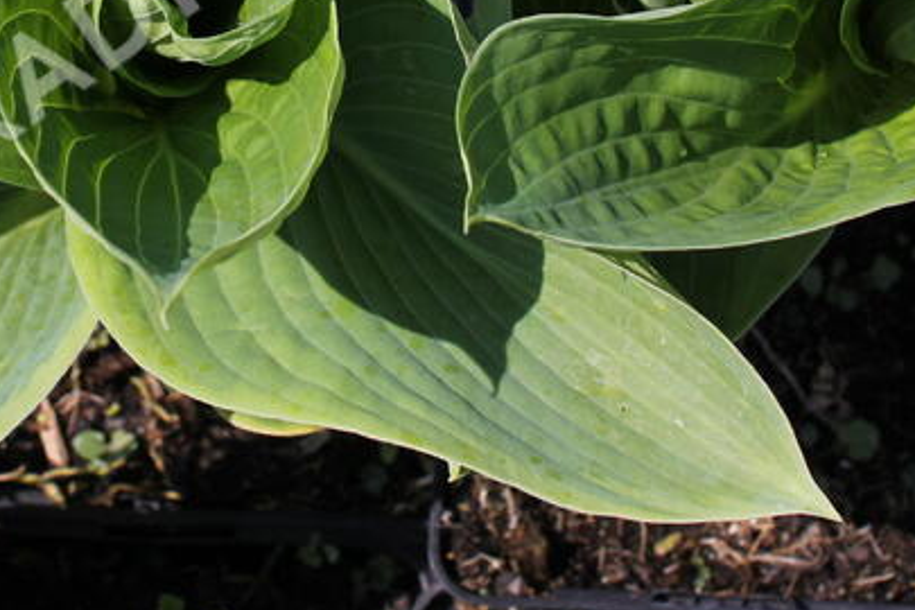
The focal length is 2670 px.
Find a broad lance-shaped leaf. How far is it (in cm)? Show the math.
Location: (457, 301)
Edges: (315, 186), (830, 511)
Apparent span = sqrt((830 - 315)^2 + (511 - 186)^2) = 609 px
Physical span ≈ 10.5 cm
Distance from the camera = focal length * physical span / apparent span = 2670 * 10.5 / 609 = 46.0 cm
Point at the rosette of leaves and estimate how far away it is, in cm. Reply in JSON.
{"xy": [73, 62], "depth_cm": 47.6}
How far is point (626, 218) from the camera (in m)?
0.44
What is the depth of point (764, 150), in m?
0.46
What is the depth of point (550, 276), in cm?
46.7
